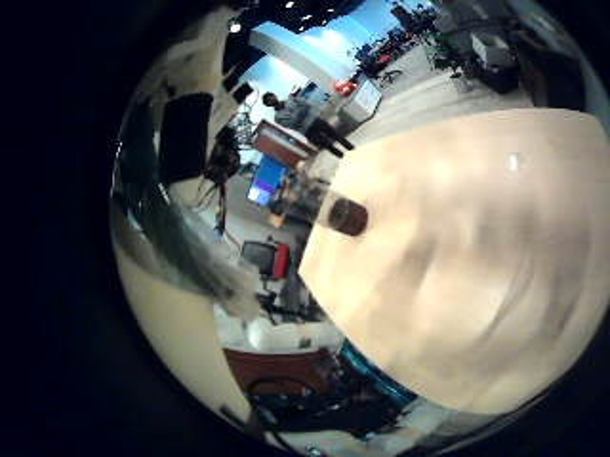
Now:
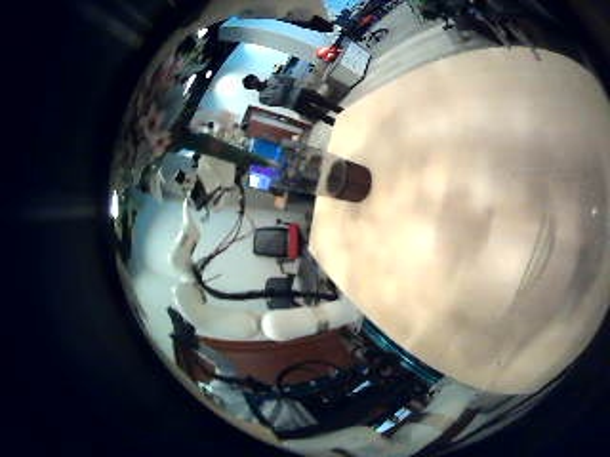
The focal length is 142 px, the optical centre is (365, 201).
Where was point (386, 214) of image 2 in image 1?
[378, 251]
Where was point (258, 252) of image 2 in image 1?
[242, 265]
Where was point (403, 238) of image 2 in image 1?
[390, 274]
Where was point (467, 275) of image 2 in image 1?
[442, 308]
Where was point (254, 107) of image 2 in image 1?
[267, 122]
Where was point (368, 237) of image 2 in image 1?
[360, 269]
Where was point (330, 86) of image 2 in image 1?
[341, 119]
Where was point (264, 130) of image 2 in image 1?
[272, 147]
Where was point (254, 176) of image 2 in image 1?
[255, 189]
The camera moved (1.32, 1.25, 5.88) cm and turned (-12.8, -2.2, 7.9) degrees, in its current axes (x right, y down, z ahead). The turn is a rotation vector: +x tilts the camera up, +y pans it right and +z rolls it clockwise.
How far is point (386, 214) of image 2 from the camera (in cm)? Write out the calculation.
In image 1: (378, 251)
Lens distortion: small
Without the rotation = (378, 251) rotated by (12.8, 2.2, -7.9) degrees = (387, 215)
Shift in x = 387 - 386 = 1 px, too small to triangulate
Depth by eye ≈ 35.2 cm
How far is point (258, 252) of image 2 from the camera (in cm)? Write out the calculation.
In image 1: (242, 265)
Lens distortion: too large to triangulate
Depth by eye ≈ 171.0 cm
